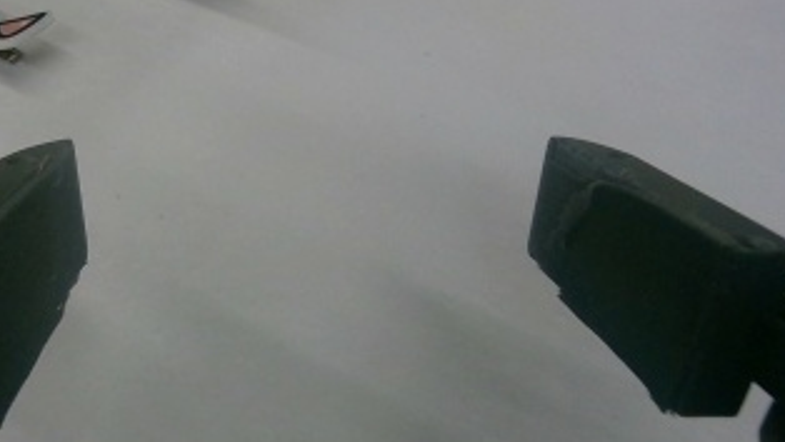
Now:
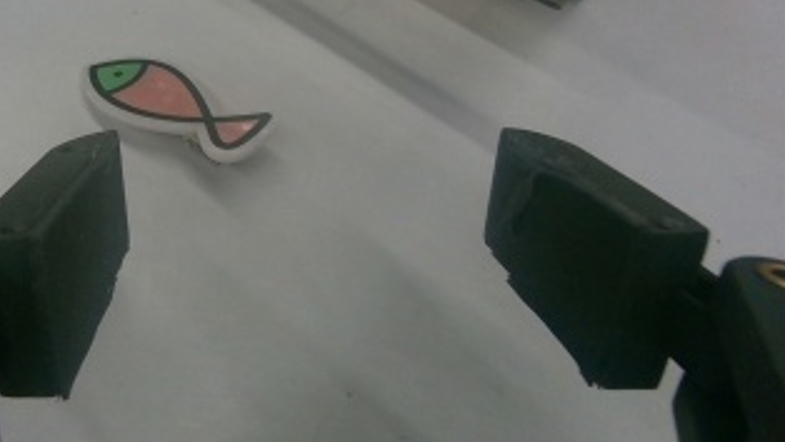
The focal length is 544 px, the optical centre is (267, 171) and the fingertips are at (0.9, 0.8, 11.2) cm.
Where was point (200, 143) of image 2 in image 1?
out of view
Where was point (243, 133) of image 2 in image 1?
[21, 27]
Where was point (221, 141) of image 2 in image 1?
[1, 34]
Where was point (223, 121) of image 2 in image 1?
[6, 23]
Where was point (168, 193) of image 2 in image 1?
out of view
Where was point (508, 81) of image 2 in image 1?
out of view
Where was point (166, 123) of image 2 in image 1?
out of view
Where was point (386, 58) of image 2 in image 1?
out of view
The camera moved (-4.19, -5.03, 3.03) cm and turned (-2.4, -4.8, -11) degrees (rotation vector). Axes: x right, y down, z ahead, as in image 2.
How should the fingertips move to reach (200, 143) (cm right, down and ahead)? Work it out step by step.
Match in image 1: out of view, so can't triangulate
Depth: about 12.7 cm
Right of the camera = (x - centre x) * depth / focal length = (200 - 267) * 12.7 / 544 = -1.6 cm
Down from the camera = (y - centre y) * depth / focal length = (143 - 171) * 12.7 / 544 = -0.7 cm
Offset = (right, down, depth) - fingertips = (-1.6, -0.7, 12.7) - (0.9, 0.8, 11.2) = (-2.5, -1.5, 1.5) cm
Between the fingers? no
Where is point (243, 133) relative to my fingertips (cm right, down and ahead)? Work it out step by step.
Match in image 1: (21, 27)
Lens distortion: small
Corrected for the turn = (21, 27) rotated by (2.4, 4.8, 11) degrees = (104, -32)
Parallax in y = -32 - 133 = -165 px
Pixels from centre = -32 - 171 = -203 px
Depth = (focal length * move down - pixels from centre * move ahead) / parallax = (544 * (-5.03) - (-203) * 3.03) / (-165) = (-2736.32 - (-615.09)) / (-165) = -2121.23 / (-165) = 12.9 cm
Right of the camera = (x - centre x) * depth / focal length = (243 - 267) * 12.9 / 544 = -0.6 cm
Down from the camera = (y - centre y) * depth / focal length = (133 - 171) * 12.9 / 544 = -0.9 cm
Offset = (right, down, depth) - fingertips = (-0.6, -0.9, 12.9) - (0.9, 0.8, 11.2) = (-1.5, -1.7, 1.7) cm
Between the fingers? no
